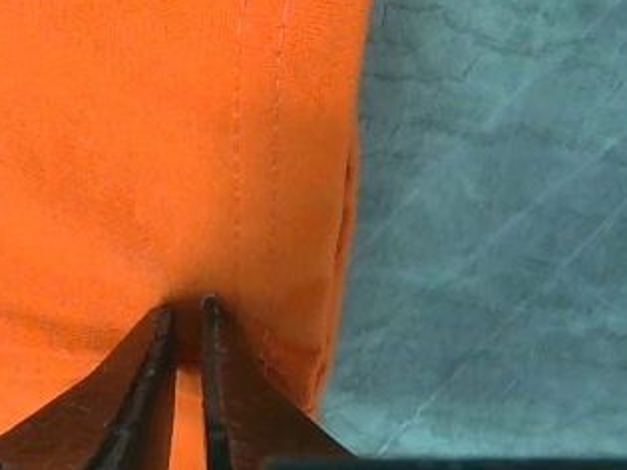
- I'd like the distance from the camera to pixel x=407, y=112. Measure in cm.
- 13.3 cm.
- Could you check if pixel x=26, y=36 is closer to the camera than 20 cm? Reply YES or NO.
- YES.
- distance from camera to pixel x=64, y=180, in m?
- 0.133 m.
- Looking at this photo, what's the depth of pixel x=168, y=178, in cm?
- 13.3 cm.
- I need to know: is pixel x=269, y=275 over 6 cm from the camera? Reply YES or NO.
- YES.
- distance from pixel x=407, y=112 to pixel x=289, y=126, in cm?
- 2.0 cm.
